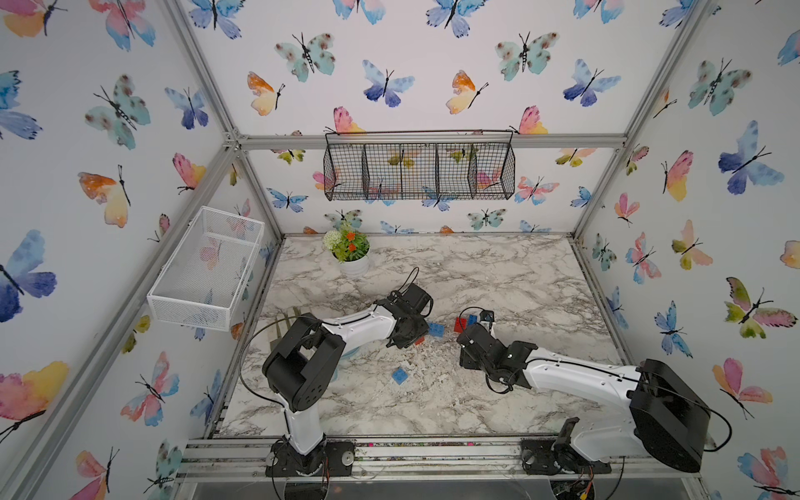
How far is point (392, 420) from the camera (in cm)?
81.4
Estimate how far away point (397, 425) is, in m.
0.81
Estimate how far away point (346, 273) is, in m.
1.09
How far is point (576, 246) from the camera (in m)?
1.25
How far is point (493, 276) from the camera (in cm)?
110.4
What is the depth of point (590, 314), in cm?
101.1
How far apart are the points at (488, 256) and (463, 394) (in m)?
0.52
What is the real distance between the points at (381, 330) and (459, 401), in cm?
37.1
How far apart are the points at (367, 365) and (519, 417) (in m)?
0.43
